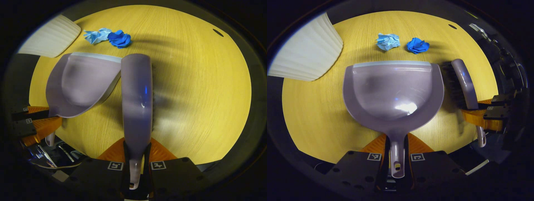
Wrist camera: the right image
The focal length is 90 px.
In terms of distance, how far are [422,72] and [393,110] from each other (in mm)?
104

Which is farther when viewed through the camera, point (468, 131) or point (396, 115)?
point (468, 131)

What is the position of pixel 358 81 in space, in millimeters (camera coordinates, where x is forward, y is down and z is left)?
(160, -45, 84)

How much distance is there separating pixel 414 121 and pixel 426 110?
3.3 centimetres

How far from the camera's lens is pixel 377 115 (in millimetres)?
163

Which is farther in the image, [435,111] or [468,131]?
[468,131]

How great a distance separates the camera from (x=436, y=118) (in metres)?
0.212

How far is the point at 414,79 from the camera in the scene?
6.77 inches

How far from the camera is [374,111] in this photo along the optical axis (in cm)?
16.5

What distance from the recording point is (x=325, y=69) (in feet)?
0.494

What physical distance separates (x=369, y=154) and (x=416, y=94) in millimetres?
145

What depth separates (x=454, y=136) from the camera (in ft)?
0.738

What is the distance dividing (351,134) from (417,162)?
7.22 inches

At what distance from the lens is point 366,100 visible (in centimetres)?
16.5

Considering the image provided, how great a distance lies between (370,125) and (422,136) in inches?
5.47

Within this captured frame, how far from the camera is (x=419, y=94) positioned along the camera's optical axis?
17.7 cm

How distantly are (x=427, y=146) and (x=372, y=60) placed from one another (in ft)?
0.727

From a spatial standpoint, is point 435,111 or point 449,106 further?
point 449,106

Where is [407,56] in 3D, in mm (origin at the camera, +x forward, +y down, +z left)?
(200, -125, -18)

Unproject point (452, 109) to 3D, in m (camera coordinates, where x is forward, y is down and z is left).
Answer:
(0.218, 0.029, -0.145)

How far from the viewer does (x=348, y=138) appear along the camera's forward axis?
0.589 ft
